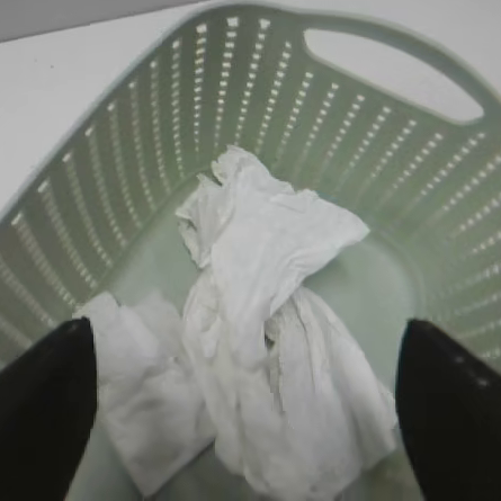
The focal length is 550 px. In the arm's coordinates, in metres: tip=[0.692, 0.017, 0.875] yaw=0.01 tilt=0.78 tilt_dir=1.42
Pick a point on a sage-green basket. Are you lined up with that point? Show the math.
Sage-green basket: pixel (127, 169)
Spot straight below the gripper: (206, 398)
Gap right in the image ≈ -0.035 m
Gap up in the image ≈ 0.084 m
Image right, in the arm's axes = (cos(yaw), sin(yaw)) = (cos(0.01), sin(0.01)) = (1.000, 0.010)
Image up, in the arm's axes = (-sin(yaw), cos(yaw)) = (-0.010, 1.000)
Move = gap right × image right + gap up × image up = -0.035 × (1.000, 0.010) + 0.084 × (-0.010, 1.000) = (-0.036, 0.084) m
Goal = tip + move = (0.692, 0.017) + (-0.036, 0.084) = (0.656, 0.101) m
Length of the move = √((-0.036)² + 0.084²) = 0.091 m
Lined up (within 0.02 m)? 0.091 ≥ 0.02, so no
